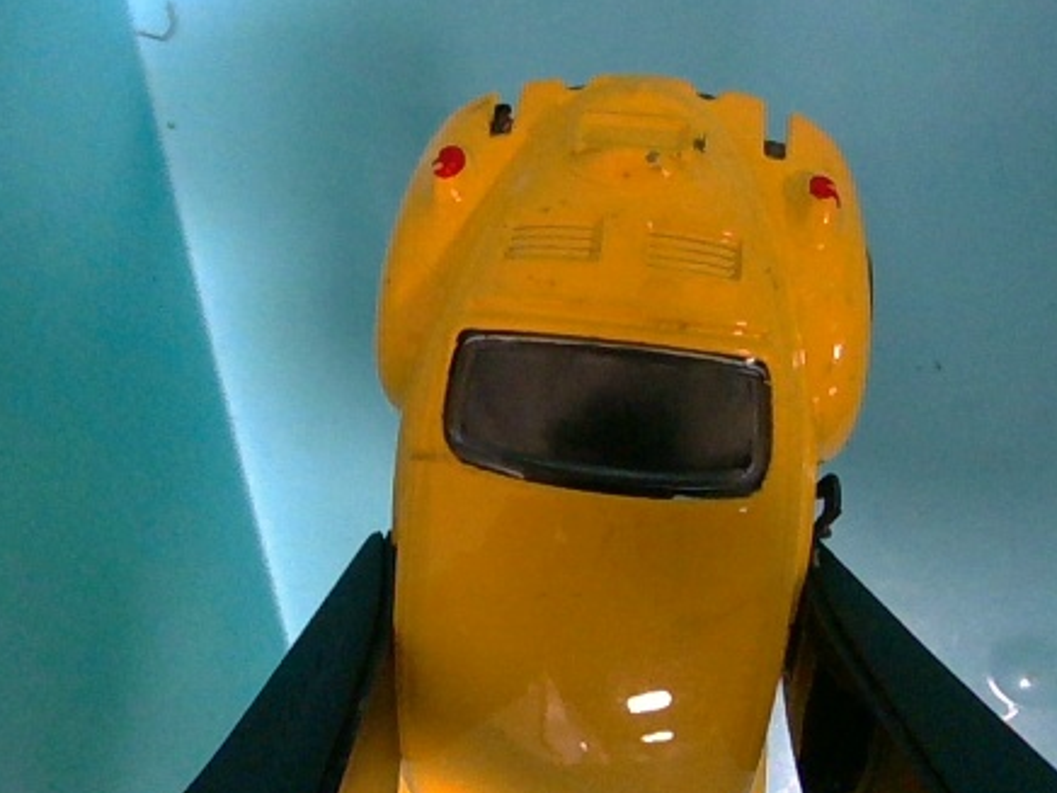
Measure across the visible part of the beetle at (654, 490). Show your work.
Physical size ≈ 3.5 cm
Opposite edges: (398, 447), (814, 517)
Size in the image = √((814 - 398)² + (517 - 447)²) = 422 px
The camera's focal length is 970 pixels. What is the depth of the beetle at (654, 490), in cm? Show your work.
Depth = focal length × physical size / size in the image = 970 × 3.5 / 422 = 8.0 cm
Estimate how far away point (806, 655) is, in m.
0.087
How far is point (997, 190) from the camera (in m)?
0.125
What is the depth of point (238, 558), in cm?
15.2
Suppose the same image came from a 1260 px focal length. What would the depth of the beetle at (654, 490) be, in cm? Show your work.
Depth = focal length × physical size / size in the image = 1260 × 3.5 / 422 = 10.5 cm
